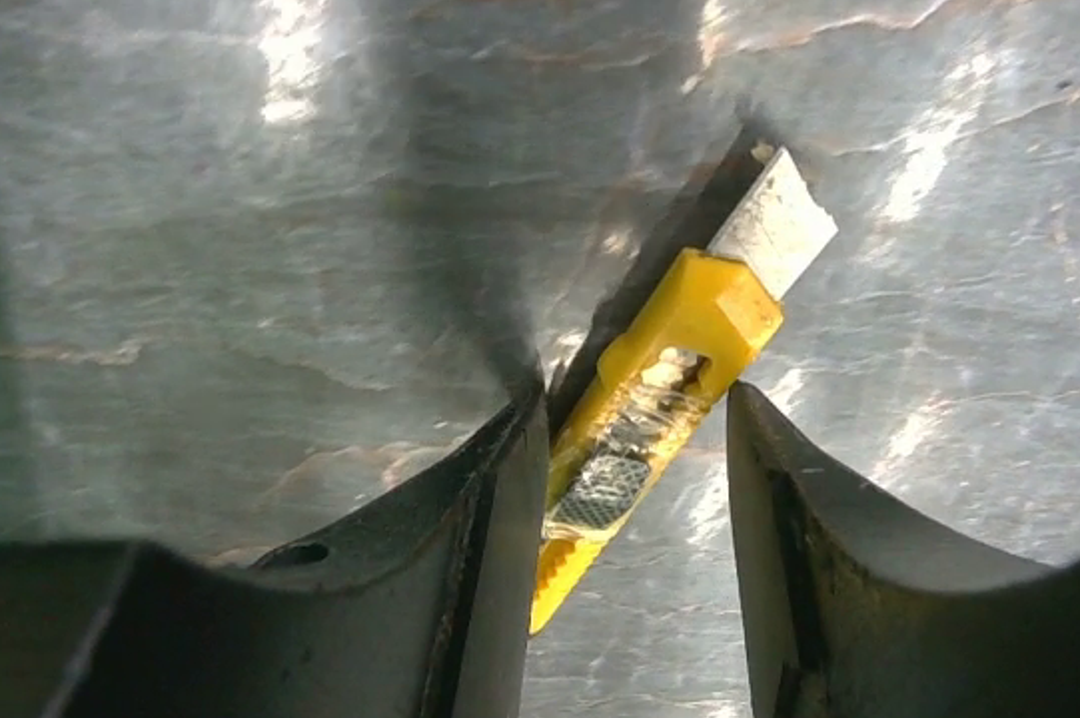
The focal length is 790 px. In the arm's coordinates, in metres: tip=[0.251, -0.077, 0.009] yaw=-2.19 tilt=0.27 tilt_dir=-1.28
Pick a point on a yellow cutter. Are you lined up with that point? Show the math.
Yellow cutter: at (715, 312)
Where the gripper would land: (632, 405)
Offset right in the picture ≈ 0.012 m
Offset up in the picture ≈ 0.027 m
Picture right, in the arm's axes = (cos(yaw), sin(yaw)) = (cos(-2.19), sin(-2.19)) = (-0.580, -0.814)
Picture up, in the arm's axes = (-sin(yaw), cos(yaw)) = (0.814, -0.580)
Move = offset right × picture right + offset up × picture up = 0.012 × (-0.580, -0.814) + 0.027 × (0.814, -0.580) = (0.015, -0.025) m
Goal = tip + move = (0.251, -0.077) + (0.015, -0.025) = (0.266, -0.102) m
Length of the move = √(0.015² + (-0.025)²) = 0.029 m
Lined up (within 0.02 m)? 0.029 ≥ 0.02, so no
